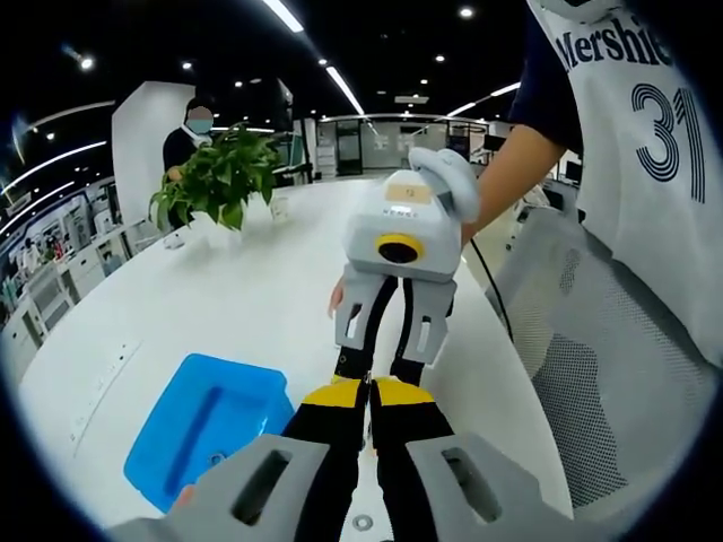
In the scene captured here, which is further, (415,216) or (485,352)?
(485,352)

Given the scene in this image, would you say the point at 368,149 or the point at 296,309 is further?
the point at 368,149

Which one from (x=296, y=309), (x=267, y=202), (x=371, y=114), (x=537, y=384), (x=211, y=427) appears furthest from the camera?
(x=371, y=114)

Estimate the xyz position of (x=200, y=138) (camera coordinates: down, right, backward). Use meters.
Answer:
(-0.839, -1.028, -1.050)

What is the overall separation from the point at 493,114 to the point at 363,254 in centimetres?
685.1

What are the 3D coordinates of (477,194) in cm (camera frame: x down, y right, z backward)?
(-4.9, 7.1, -13.3)

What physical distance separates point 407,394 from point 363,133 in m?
6.187

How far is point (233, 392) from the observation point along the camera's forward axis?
0.679ft

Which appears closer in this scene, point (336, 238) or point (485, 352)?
point (485, 352)

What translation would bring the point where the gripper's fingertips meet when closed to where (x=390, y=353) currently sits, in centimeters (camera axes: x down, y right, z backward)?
(3.7, 2.6, -15.1)

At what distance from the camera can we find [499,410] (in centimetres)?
17.9

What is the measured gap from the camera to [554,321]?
0.241 meters

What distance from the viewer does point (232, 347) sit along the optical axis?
0.276 meters

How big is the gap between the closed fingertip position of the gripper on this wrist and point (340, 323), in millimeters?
65

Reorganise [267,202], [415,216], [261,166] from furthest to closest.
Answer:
[267,202] > [261,166] > [415,216]

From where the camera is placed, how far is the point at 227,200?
19.83 inches

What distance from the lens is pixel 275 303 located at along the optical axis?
36.5 centimetres

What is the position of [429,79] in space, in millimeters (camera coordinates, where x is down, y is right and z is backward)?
(-3833, 1296, -3455)

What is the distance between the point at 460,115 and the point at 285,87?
211.02 inches

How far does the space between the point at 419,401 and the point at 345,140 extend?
6195 mm

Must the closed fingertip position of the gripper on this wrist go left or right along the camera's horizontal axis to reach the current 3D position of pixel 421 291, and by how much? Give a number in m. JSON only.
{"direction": "right", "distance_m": 0.038}

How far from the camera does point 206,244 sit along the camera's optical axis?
654 mm

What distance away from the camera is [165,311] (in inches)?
13.40

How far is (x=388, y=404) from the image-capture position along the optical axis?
0.084m

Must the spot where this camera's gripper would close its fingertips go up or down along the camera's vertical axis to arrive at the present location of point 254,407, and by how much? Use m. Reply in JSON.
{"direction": "down", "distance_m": 0.080}

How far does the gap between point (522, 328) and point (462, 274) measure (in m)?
0.159

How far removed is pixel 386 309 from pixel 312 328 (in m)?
0.109
